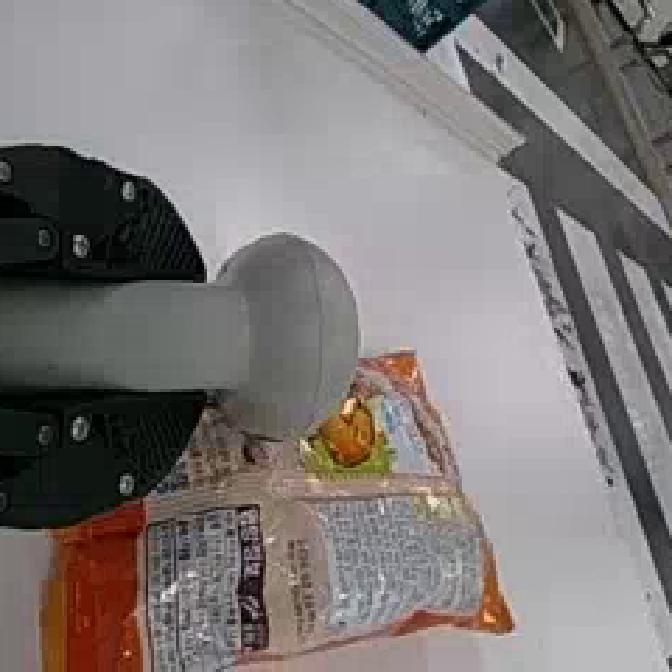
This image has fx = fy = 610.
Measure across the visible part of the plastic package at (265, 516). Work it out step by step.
Actual span: about 18.8 cm
Edges: (60, 544), (460, 491)
Span in pixels = sqrt((460 - 60)^2 + (544 - 491)^2) = 403 px
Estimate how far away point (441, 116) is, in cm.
65.2
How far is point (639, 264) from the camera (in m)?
4.535
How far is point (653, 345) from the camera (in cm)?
391.6
